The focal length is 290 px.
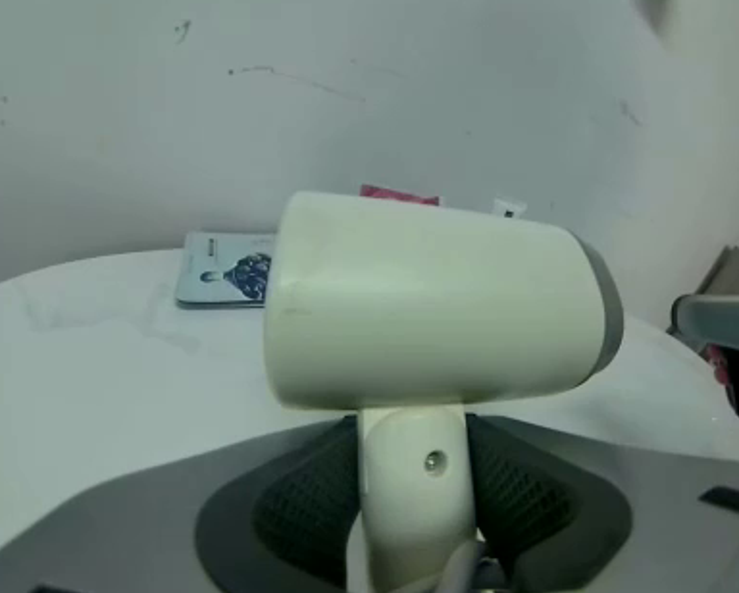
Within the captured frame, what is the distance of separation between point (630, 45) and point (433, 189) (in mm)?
374

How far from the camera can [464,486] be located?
79mm

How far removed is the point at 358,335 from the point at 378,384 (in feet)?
0.050

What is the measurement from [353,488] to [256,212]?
0.300 m

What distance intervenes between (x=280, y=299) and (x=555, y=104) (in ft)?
1.356

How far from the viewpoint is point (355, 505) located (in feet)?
0.285

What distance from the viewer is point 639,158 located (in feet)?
1.119

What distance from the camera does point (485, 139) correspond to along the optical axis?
0.994ft

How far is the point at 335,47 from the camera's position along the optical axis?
0.739 ft

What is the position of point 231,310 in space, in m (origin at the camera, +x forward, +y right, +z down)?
(0.233, -0.114, 0.013)

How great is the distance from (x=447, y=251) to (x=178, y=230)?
0.341 m

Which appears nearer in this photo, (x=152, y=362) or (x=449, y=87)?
(x=152, y=362)

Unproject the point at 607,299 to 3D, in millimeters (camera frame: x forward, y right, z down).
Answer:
(78, 79, 2)

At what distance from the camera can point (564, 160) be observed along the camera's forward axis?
0.331 metres

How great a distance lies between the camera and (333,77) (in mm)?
244

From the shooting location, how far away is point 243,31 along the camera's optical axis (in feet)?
0.663

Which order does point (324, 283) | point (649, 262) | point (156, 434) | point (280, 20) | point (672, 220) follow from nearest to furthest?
point (324, 283), point (156, 434), point (280, 20), point (672, 220), point (649, 262)

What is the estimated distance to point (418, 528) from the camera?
74mm

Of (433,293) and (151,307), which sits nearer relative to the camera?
(433,293)

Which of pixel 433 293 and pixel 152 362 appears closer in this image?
pixel 433 293

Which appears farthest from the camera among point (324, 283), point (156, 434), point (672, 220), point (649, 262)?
point (649, 262)

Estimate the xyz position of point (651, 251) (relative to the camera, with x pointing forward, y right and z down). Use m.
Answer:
(0.495, 0.659, -0.098)
